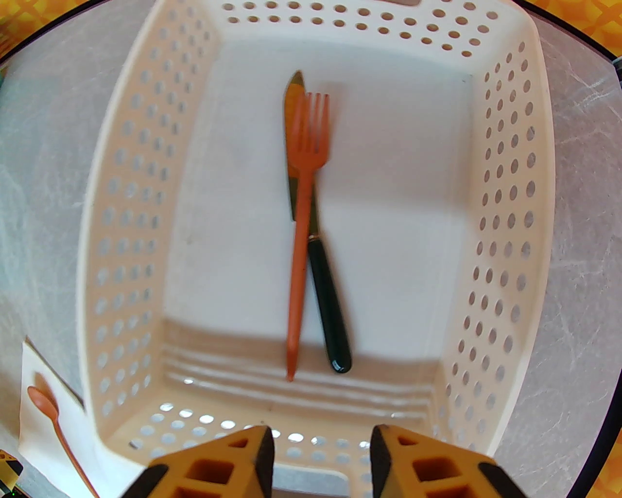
Question: Compared with the knife at pixel (331, 311), does the fork at pixel (302, 219) have more room between it and the photo's bottom edge?
Answer: yes

Question: If this picture were rotated 90 degrees clockwise, which of the fork at pixel (302, 219) or the knife at pixel (331, 311) would be further left?
Answer: the knife

